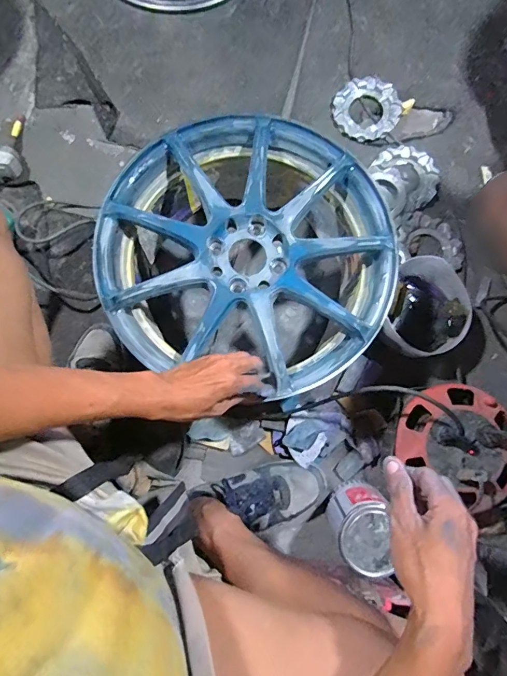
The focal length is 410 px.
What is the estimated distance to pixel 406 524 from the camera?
367 millimetres

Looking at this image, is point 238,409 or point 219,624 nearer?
point 219,624

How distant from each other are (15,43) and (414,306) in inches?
40.08

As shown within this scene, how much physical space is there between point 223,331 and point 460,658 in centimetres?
57.4

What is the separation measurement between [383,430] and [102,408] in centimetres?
49.7

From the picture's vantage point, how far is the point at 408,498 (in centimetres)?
38.4

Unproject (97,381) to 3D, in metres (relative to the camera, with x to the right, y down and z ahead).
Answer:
(-0.155, 0.043, 0.414)

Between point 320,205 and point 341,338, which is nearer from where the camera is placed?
point 341,338

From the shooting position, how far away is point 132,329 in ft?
1.882

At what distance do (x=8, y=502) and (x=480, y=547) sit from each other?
0.749 metres

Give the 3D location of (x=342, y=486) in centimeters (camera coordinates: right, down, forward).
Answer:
(15.7, 25.9, 72.7)

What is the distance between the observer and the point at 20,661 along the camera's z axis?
0.693 feet

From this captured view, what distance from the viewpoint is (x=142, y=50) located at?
2.974 ft

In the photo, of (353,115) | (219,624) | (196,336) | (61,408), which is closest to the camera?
(61,408)

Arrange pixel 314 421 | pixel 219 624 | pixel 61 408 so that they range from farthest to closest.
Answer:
pixel 314 421
pixel 219 624
pixel 61 408

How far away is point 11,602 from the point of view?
0.217m

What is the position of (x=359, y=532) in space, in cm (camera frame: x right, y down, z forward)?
(15.6, 28.5, 60.9)

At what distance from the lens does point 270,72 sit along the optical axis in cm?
87.9

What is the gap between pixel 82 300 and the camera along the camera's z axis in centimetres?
78.5

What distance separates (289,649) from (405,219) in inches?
28.23

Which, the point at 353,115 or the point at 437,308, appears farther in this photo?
the point at 353,115

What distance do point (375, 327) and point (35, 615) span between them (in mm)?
488

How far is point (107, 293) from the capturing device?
0.585 metres
